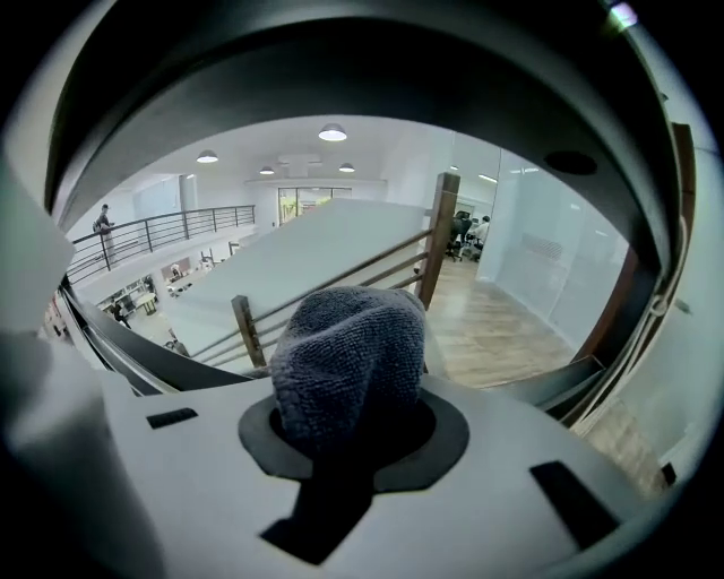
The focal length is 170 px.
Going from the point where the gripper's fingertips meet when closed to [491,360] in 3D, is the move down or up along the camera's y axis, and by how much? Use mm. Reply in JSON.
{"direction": "down", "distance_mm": 535}

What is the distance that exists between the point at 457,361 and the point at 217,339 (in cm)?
313.4

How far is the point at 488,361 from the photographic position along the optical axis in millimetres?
1070

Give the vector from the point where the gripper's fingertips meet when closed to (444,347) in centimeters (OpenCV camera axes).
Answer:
(66.0, 43.7, 110.4)

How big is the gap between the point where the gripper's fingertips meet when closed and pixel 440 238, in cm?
146.8

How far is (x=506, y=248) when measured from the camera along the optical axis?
7.879 feet

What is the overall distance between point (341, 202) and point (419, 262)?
35.85 inches

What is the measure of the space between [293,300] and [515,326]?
8.127 ft

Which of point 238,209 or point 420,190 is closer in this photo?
point 420,190

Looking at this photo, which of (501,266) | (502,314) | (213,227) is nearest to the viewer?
(502,314)

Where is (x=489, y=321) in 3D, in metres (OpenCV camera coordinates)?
(1.386, 0.395, 1.561)

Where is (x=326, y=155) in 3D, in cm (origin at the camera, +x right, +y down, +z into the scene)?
(-116.2, -446.1, 500.0)

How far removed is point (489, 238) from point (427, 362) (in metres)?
2.51

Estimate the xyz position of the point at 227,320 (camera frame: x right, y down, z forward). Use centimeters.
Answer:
(-181.8, 49.1, 198.3)

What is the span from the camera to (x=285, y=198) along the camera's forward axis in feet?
22.93

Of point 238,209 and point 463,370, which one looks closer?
point 463,370

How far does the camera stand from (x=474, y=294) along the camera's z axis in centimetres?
215.5

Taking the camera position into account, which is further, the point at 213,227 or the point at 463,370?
the point at 213,227

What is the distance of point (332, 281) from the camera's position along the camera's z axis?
5.302 ft

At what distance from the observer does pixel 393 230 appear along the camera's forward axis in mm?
1461

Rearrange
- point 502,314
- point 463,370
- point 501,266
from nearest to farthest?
point 463,370 < point 502,314 < point 501,266

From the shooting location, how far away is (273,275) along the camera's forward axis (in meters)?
1.70

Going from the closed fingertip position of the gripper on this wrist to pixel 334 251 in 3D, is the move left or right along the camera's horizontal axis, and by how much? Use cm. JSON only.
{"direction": "left", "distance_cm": 23.5}

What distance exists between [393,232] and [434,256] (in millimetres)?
422

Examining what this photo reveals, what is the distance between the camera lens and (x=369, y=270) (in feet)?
5.20

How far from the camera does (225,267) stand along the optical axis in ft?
5.51

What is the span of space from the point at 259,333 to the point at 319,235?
146.5 cm
